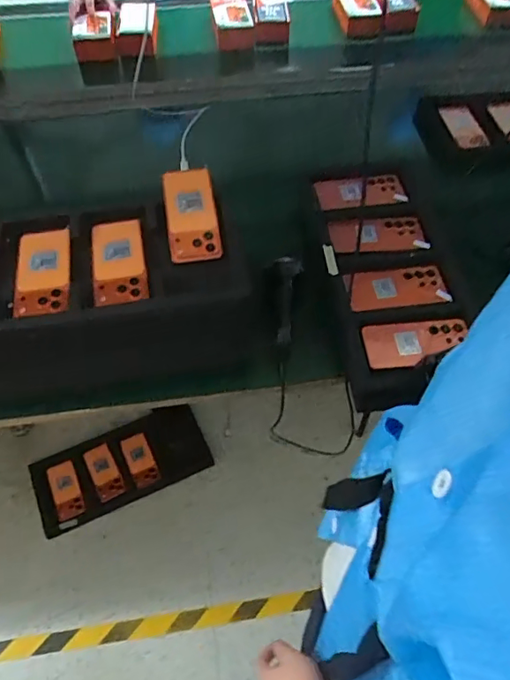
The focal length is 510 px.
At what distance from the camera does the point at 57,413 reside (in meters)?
0.80

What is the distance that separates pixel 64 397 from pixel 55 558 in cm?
77.9

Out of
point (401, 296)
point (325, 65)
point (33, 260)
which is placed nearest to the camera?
point (33, 260)

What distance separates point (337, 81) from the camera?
3.997 feet

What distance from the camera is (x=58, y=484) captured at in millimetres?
1413

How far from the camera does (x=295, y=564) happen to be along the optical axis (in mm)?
1317

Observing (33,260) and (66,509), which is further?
(66,509)

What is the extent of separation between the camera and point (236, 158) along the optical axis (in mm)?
1253

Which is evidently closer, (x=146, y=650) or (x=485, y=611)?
(x=485, y=611)

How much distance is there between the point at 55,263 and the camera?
757 mm

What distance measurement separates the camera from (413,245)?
0.87 m

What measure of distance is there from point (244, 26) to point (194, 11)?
129 mm

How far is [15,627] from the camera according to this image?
124.2 centimetres

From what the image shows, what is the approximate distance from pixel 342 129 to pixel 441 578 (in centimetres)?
120.7

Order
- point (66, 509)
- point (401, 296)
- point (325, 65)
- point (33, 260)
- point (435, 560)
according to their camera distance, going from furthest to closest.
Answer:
point (66, 509) > point (325, 65) > point (401, 296) > point (33, 260) > point (435, 560)

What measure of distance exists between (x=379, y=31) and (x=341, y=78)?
14.0 centimetres

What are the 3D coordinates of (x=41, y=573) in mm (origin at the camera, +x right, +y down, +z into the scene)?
(-544, 596, 1310)

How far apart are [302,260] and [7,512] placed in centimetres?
112.6

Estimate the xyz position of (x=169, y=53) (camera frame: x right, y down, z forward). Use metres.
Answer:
(-0.193, -0.649, 1.163)

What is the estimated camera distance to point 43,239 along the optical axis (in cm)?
77.8

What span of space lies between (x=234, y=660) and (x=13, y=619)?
0.55 m

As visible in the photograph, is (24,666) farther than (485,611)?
Yes

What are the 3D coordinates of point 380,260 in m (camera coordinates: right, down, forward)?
(0.210, -0.132, 0.858)
